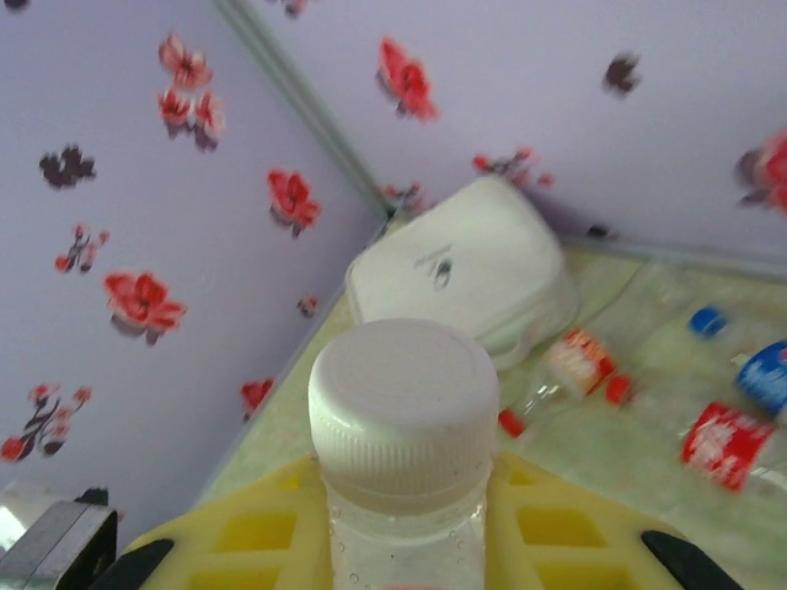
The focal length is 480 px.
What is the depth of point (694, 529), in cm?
40.1
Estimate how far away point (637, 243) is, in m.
0.598
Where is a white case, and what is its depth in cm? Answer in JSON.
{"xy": [476, 267], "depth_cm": 56.6}
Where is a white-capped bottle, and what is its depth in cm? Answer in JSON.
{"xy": [402, 390], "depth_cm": 7.4}
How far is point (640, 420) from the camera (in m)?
0.470
